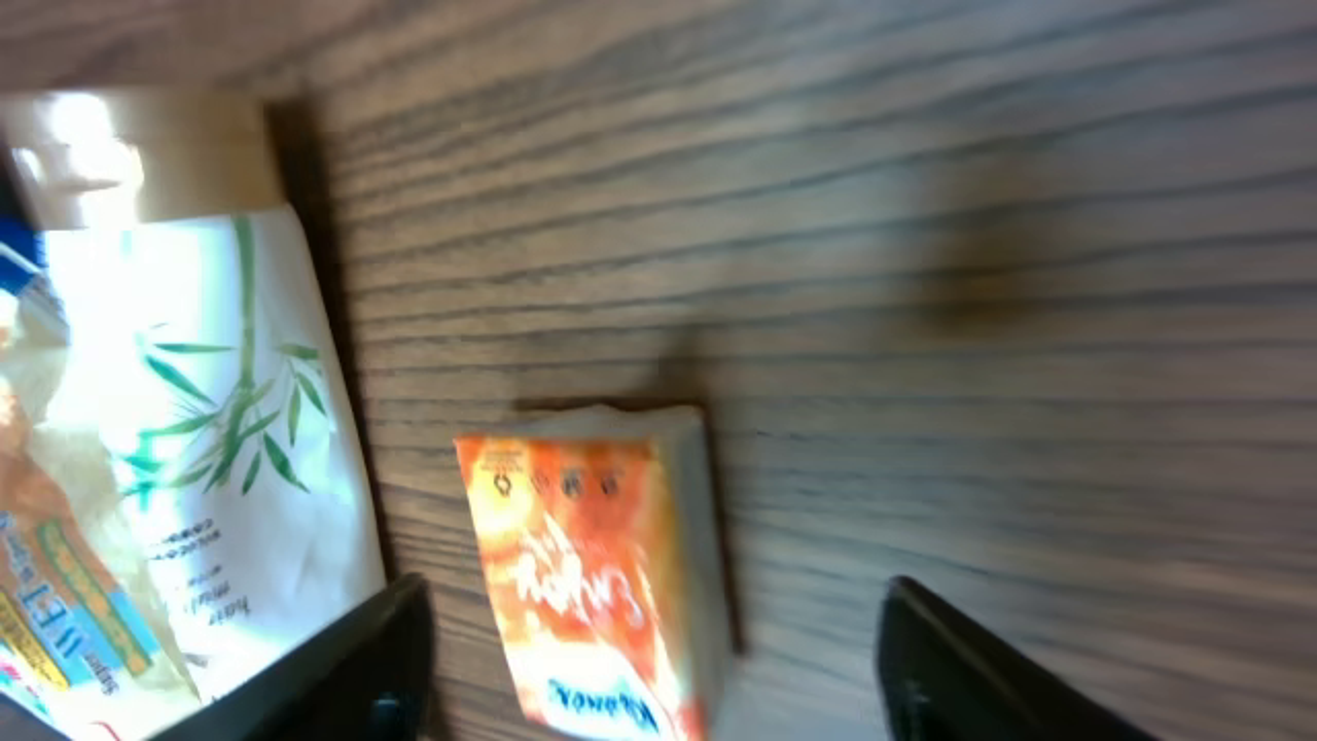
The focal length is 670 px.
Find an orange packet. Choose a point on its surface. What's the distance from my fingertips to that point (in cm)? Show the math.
Where the fingertips would meet: at (651, 613), depth ≈ 9.5 cm
Orange packet: at (587, 482), depth ≈ 13.1 cm
Forward = object depth - fingertip depth = 13.1 - 9.5 = 3.6 cm
Right of the fingertips ≈ -1.3 cm
Down from the fingertips ≈ -1.2 cm
Distance = √(forward² + right² + down²) = √(3.6² + (-1.3)² + (-1.2)²) = 4.0 cm
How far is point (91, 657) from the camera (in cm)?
18.8
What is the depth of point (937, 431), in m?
0.132
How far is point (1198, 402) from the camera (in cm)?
11.4
